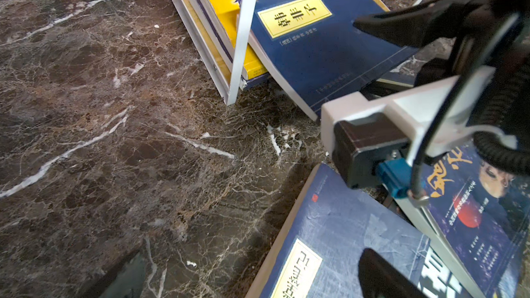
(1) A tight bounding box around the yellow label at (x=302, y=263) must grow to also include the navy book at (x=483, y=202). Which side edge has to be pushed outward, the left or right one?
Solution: right
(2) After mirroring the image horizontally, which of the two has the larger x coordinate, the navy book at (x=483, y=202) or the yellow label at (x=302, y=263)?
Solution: the yellow label
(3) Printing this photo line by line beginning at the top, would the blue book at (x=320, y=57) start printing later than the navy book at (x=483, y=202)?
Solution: no
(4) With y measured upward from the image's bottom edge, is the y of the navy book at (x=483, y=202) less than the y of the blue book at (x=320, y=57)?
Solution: yes
